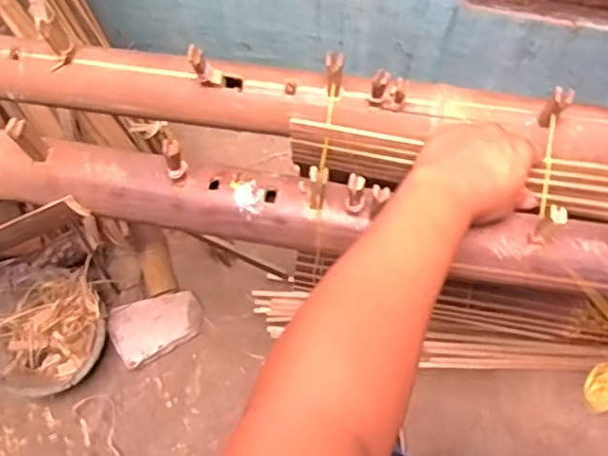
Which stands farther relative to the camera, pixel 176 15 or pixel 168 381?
pixel 168 381

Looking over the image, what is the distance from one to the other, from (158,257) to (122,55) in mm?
883

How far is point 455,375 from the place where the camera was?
138.1cm

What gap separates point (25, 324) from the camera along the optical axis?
1369 millimetres

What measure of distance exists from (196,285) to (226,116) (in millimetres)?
918

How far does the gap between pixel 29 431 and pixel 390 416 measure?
4.229 ft

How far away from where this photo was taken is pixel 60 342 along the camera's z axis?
1.401 m

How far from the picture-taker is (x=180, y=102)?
0.645 meters

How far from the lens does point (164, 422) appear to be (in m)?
1.409

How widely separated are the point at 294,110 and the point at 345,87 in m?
0.054

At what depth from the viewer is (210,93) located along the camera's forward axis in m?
0.636

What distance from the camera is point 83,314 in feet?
4.313

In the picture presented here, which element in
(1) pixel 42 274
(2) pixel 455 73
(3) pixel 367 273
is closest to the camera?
(3) pixel 367 273

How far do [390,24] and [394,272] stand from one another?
2.526 ft

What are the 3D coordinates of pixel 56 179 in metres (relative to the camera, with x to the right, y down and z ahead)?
(-0.239, -0.047, 0.625)

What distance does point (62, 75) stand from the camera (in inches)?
25.70

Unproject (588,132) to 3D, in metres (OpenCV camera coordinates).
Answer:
(0.262, -0.088, 0.609)

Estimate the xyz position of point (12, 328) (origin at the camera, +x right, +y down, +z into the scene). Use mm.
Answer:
(-613, 212, 1359)

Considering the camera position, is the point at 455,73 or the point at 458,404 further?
the point at 458,404

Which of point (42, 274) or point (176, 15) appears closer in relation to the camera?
point (176, 15)

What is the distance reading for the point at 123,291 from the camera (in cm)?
146.2

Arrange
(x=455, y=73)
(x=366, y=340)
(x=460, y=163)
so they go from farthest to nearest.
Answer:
1. (x=455, y=73)
2. (x=460, y=163)
3. (x=366, y=340)

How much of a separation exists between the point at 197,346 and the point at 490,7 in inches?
36.86
